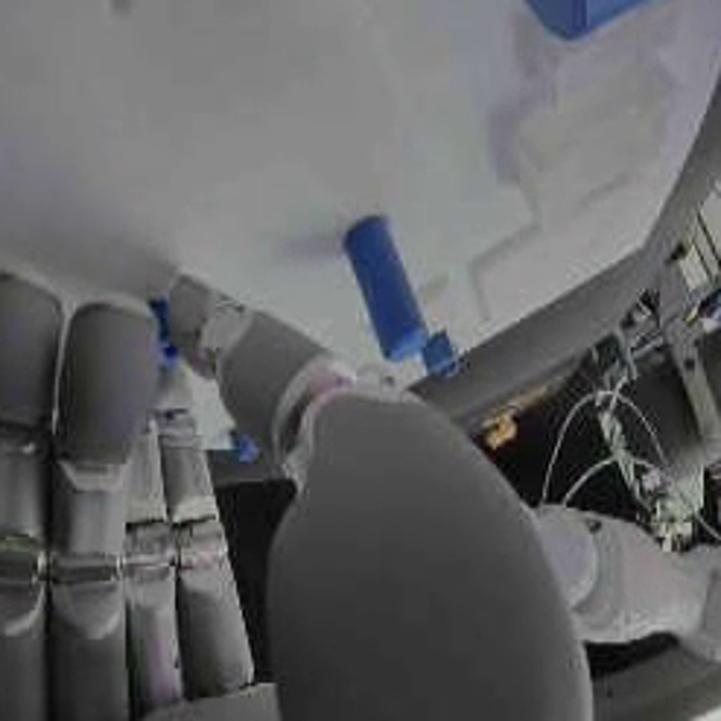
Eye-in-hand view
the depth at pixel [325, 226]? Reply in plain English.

The range from the camera to pixel [325, 226] is 14.1cm.

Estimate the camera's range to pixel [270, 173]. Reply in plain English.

The depth of pixel [270, 173] is 10.9cm.

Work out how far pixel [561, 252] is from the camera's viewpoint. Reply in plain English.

Looking through the camera, pixel [561, 252] is about 26.2cm away.

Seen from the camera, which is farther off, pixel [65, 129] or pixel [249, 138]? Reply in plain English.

Depth comparison of pixel [65, 129] and pixel [249, 138]: the farther is pixel [249, 138].

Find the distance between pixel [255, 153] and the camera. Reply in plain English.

The camera is separated from pixel [255, 153] by 10.2cm.

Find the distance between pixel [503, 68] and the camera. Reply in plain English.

Pixel [503, 68] appears at a camera distance of 11.7cm.

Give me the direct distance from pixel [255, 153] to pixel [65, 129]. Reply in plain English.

A string stretched from pixel [255, 153] to pixel [65, 129] would measure 4.9cm.

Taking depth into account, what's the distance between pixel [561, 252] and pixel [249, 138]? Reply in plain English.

A string stretched from pixel [561, 252] to pixel [249, 138] would measure 23.4cm.

